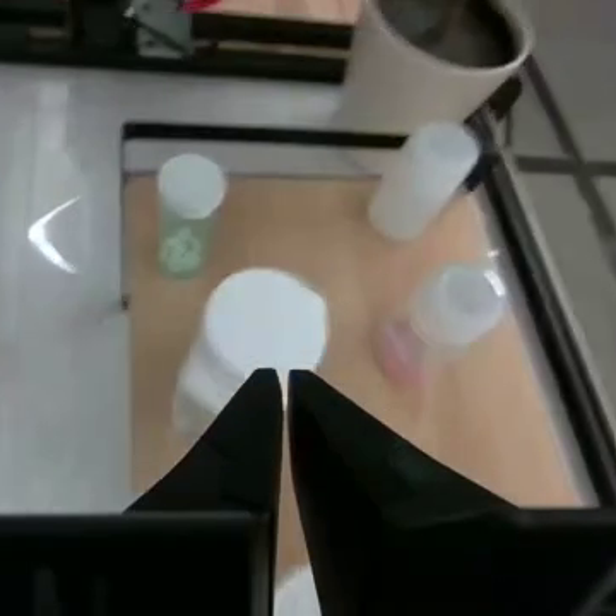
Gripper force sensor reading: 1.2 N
Q: What size is the white bottle @ (425, 171) along its longest edge?
A: Roughly 0.065 metres.
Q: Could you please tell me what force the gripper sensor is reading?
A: The gripper force sensor is reading 1.2 N.
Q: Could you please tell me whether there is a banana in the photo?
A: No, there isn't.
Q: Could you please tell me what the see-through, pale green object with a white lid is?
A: It is a small container, like a bottle or tube, with a white lid.
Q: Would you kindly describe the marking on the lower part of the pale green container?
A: It has a pale, whitish patterned marking on its green surface.
